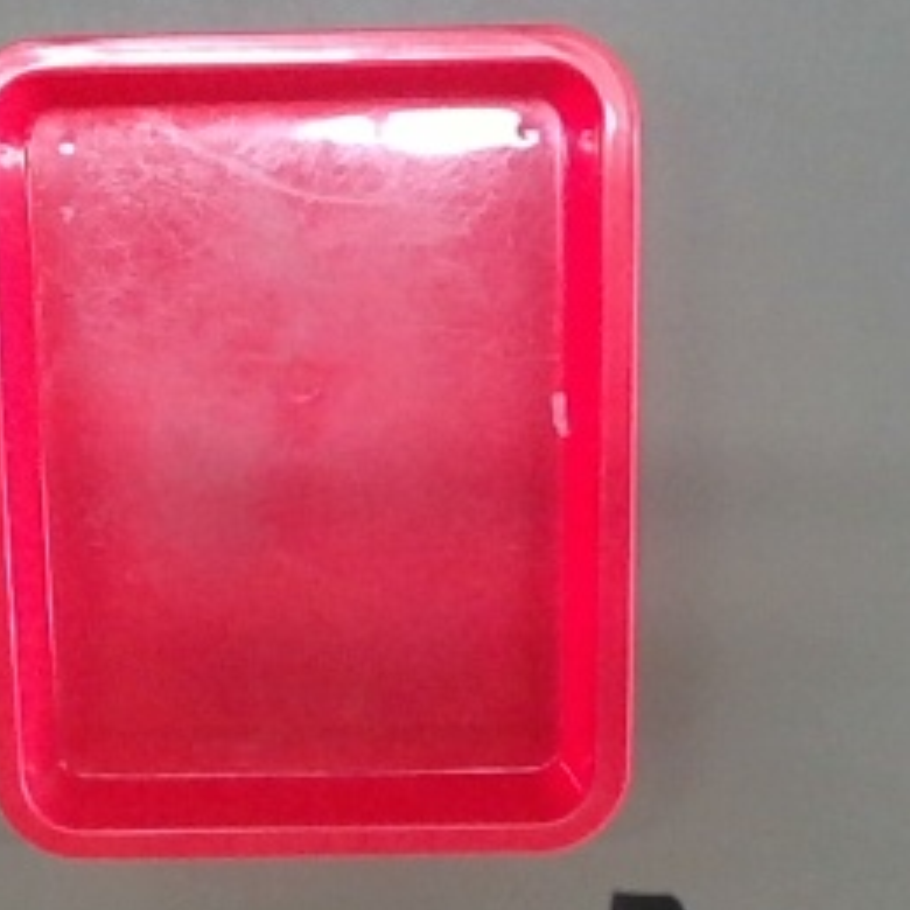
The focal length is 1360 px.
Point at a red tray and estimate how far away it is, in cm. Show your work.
Pixel: (299, 446)
Edges: (293, 35), (308, 851)
Apparent size = sqrt((308 - 293)**2 + (851 - 35)**2) = 816 px
Actual size ~ 33.3 cm
Distance from the camera = focal length * actual size / apparent size = 1360 * 33.3 / 816 = 55.5 cm
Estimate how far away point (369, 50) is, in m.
0.529
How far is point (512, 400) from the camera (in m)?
0.568
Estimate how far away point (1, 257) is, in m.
0.542
